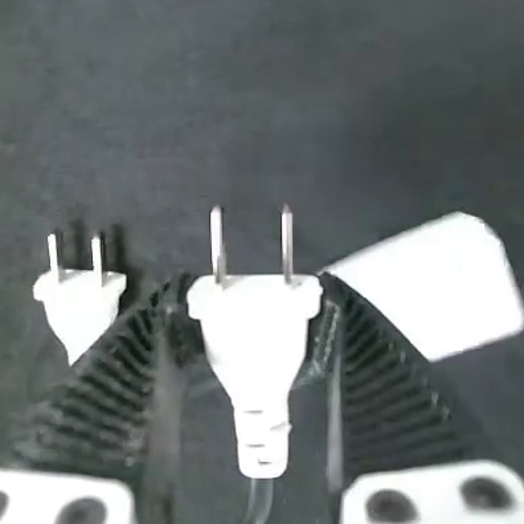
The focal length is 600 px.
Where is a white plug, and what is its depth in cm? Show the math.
Location: (80, 299)
Edges: (46, 307), (111, 273)
Size in the image = √((111 − 46)² + (307 − 273)²) = 73 px
Actual size ≈ 2.0 cm
Depth = focal length × actual size / size in the image = 600 × 2.0 / 73 = 16.4 cm
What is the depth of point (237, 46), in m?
0.16
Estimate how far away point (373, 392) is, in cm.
9.5
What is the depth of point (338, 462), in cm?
8.4
